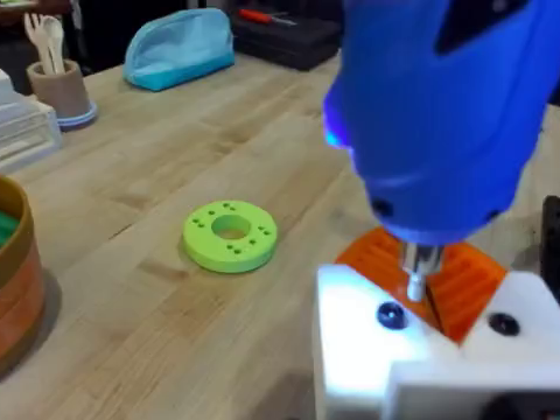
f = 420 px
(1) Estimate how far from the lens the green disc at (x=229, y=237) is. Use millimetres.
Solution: 417 mm
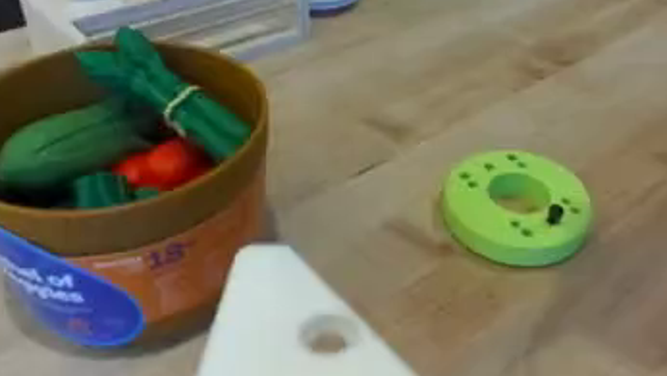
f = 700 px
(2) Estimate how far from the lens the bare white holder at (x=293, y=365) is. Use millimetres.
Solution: 103 mm
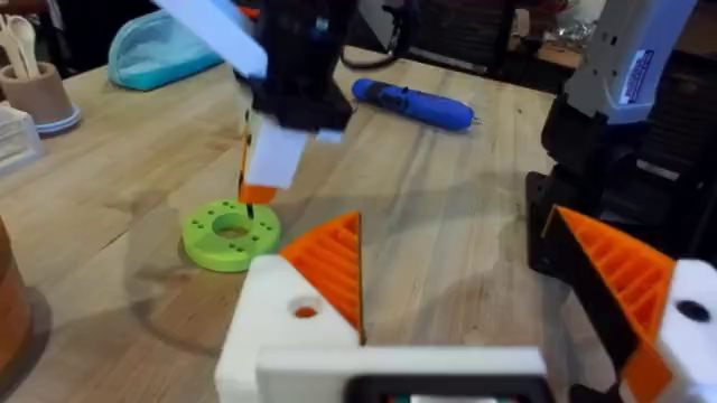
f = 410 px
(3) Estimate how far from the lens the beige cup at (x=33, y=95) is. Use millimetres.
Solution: 466 mm
